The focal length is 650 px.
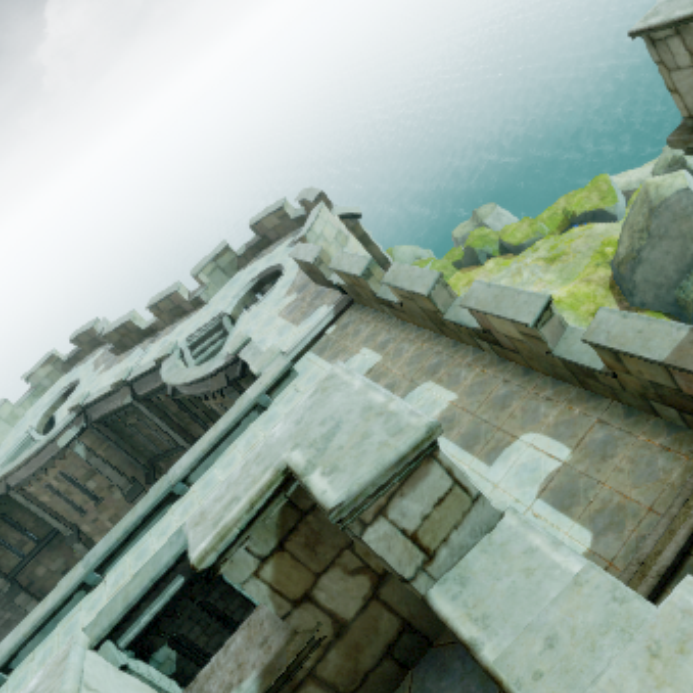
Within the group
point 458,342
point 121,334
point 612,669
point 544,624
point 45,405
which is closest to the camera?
point 612,669

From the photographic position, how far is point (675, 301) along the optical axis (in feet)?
85.3

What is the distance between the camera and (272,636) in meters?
4.11

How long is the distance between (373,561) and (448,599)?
72 cm

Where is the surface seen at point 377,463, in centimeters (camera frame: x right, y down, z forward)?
(16, 54, 320)

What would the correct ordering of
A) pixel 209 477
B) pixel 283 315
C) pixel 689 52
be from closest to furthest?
pixel 689 52 → pixel 209 477 → pixel 283 315

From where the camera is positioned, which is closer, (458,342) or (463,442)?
(463,442)

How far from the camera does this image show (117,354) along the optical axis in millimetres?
35784

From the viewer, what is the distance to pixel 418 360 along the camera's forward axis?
54.2 ft

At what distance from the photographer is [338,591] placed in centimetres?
396

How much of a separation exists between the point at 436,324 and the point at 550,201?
183 feet

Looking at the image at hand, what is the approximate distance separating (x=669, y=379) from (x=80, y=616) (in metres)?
16.6

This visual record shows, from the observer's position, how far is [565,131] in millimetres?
69407

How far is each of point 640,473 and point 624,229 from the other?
2061 centimetres

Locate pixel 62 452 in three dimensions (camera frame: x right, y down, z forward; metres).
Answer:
(-13.48, 4.85, 33.20)

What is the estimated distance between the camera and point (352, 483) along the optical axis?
317 centimetres

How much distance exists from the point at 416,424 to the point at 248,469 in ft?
4.05

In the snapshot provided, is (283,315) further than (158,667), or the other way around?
(283,315)

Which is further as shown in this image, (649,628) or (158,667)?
(158,667)

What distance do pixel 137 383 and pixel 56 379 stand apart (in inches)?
504

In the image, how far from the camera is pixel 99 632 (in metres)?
16.5

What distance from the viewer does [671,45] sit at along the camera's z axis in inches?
228

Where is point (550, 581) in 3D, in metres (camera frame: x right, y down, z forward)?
(0.96, 1.08, 3.14)
